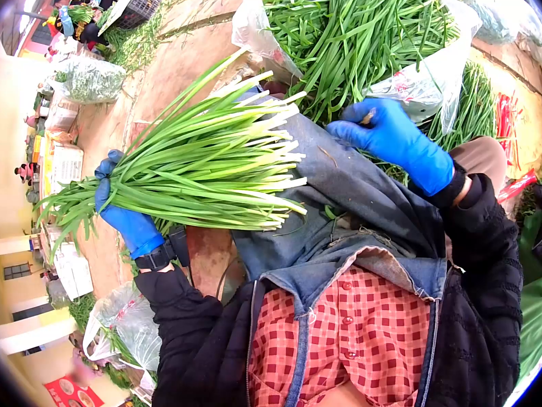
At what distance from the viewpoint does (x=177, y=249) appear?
322mm

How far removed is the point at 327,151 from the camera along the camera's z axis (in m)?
0.352

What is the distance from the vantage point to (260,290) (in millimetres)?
252

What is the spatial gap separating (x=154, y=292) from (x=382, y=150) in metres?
0.362

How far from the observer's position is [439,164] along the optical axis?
0.174 meters

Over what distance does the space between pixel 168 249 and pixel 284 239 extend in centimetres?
19.2

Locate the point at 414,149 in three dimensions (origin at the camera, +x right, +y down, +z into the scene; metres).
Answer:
(0.155, -0.056, 0.183)

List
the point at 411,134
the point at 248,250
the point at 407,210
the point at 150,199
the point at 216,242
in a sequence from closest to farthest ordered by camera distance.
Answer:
the point at 411,134 → the point at 150,199 → the point at 407,210 → the point at 248,250 → the point at 216,242

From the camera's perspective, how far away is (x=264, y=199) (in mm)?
244

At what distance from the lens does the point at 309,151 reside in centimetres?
33.5

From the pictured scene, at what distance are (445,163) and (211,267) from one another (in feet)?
1.609

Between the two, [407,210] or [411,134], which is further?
[407,210]

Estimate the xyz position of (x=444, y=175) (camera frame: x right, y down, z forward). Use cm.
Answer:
(19.4, -2.8, 17.3)

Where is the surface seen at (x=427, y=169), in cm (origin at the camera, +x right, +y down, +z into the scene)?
(17.5, -3.5, 18.4)

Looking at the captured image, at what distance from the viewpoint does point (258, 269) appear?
1.167 feet

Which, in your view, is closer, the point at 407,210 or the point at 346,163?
the point at 407,210

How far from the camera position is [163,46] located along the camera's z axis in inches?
35.66

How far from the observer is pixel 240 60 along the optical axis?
0.738 metres

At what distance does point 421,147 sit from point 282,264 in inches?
10.12

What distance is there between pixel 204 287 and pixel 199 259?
0.075 meters

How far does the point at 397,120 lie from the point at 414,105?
0.326 m

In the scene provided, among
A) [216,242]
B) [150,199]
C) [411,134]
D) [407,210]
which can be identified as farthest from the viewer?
[216,242]

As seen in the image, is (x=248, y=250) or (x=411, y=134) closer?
(x=411, y=134)
